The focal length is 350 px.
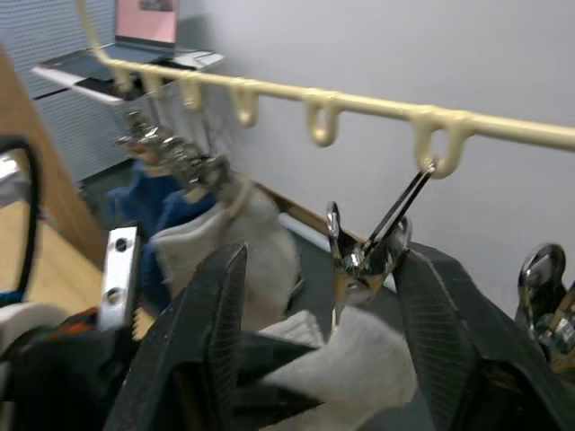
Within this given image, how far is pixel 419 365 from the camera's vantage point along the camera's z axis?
0.082 metres

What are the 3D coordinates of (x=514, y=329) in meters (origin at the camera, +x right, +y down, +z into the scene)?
(0.042, 0.022, 0.064)

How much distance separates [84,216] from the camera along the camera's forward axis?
50.7 cm

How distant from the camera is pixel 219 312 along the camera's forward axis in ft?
0.228

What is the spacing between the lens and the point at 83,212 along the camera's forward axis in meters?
0.504

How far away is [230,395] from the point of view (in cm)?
7.4

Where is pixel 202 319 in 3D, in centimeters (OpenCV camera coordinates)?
(-1.7, 2.0, 6.6)

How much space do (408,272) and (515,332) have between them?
3.1 cm

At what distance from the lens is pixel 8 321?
0.119 metres

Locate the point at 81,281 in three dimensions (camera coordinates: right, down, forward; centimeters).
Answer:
(-24.3, 8.0, 40.2)

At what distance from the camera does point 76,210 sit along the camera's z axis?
0.498m

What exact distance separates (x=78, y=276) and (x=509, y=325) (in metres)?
0.454

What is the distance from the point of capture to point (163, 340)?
2.50 inches

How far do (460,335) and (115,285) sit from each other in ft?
0.369

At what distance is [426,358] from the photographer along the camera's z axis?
0.077 meters
